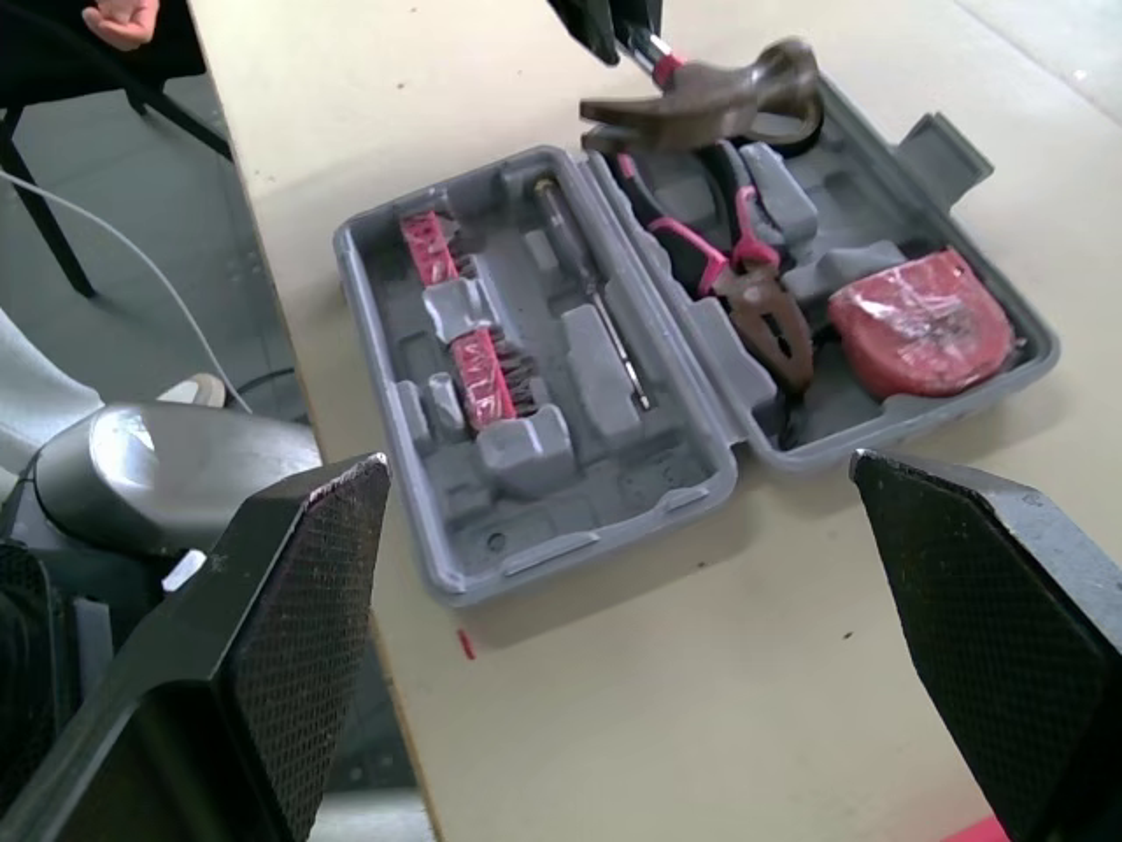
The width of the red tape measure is 2.3 inches.
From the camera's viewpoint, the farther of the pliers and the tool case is the pliers.
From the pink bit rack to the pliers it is 4.8 inches.
